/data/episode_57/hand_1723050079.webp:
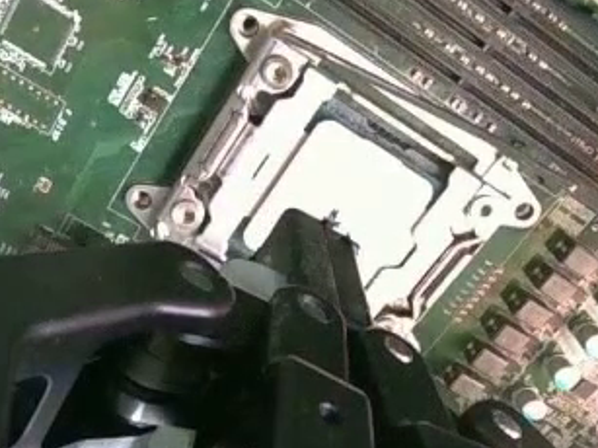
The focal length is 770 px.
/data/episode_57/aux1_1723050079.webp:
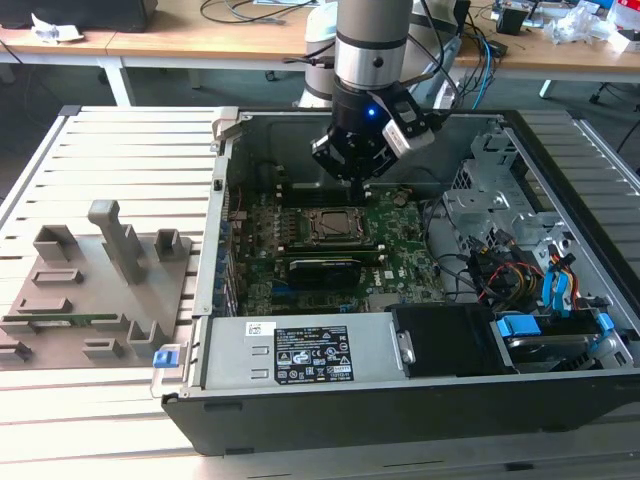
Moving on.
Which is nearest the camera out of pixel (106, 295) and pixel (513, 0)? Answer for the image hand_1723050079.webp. pixel (106, 295)
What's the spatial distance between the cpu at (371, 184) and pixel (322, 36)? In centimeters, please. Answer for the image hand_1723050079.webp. ~4 cm
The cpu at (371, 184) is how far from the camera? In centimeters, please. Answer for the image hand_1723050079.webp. ~22 cm
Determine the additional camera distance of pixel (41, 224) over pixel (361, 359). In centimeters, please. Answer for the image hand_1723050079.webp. ~10 cm
